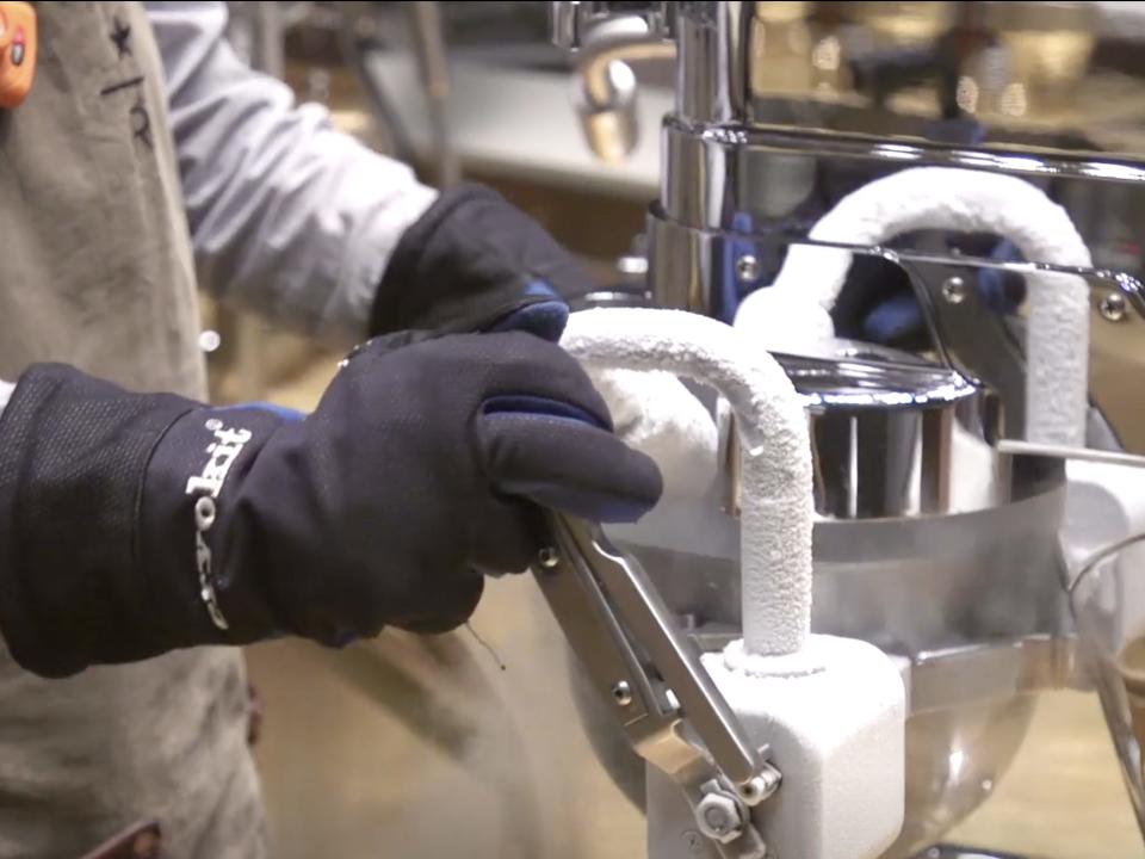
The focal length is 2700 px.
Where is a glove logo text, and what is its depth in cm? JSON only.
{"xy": [209, 508], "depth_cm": 128.1}
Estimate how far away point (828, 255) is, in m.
1.465
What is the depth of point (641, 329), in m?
1.252
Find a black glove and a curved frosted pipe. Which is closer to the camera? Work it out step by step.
Black glove: at (476, 271), depth ≈ 181.3 cm
Curved frosted pipe: at (955, 215), depth ≈ 144.7 cm
Depths: 144.7 < 181.3
Answer: curved frosted pipe
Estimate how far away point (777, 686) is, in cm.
124.0
